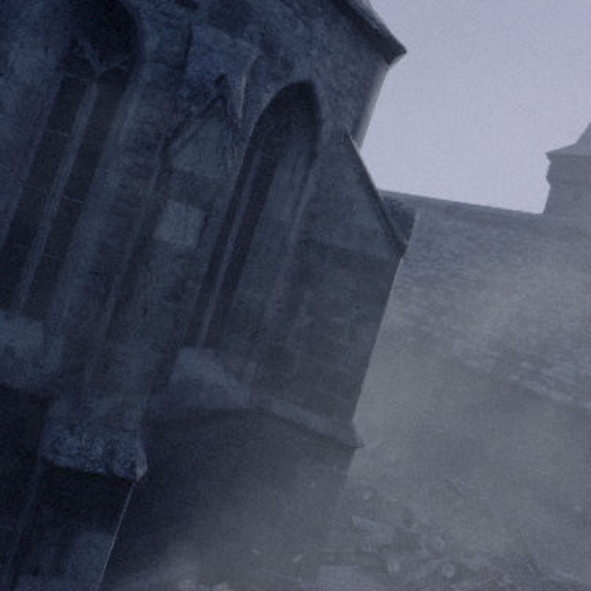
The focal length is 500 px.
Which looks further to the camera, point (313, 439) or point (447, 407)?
point (447, 407)

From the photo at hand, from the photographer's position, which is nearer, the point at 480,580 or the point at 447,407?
the point at 480,580

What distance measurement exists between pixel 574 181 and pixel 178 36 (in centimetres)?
3144

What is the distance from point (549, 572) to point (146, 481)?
8803 millimetres

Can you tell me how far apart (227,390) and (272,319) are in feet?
3.48

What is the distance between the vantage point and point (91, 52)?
17.0ft

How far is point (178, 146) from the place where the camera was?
3.93 m

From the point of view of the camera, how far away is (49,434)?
13.6 ft

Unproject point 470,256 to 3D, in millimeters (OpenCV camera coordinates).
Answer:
(6735, -1620, 19703)

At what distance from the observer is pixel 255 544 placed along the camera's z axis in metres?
7.00

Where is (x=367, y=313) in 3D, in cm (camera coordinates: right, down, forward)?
(93, 19, 677)

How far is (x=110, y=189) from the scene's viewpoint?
15.8ft

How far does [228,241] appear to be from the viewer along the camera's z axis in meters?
6.31

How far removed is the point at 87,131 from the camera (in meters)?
5.27

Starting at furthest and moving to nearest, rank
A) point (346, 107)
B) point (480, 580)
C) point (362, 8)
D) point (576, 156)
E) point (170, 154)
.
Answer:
point (576, 156) → point (480, 580) → point (346, 107) → point (362, 8) → point (170, 154)

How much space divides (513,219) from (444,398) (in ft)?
31.1

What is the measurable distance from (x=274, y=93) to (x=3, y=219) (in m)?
3.26

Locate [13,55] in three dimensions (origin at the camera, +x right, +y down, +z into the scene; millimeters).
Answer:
(-2908, -2463, 4734)

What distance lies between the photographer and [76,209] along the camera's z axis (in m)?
5.35

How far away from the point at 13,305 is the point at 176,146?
9.38 feet

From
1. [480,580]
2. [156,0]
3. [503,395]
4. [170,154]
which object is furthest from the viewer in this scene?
[503,395]

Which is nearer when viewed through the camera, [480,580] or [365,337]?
[365,337]

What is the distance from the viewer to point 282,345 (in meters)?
7.02
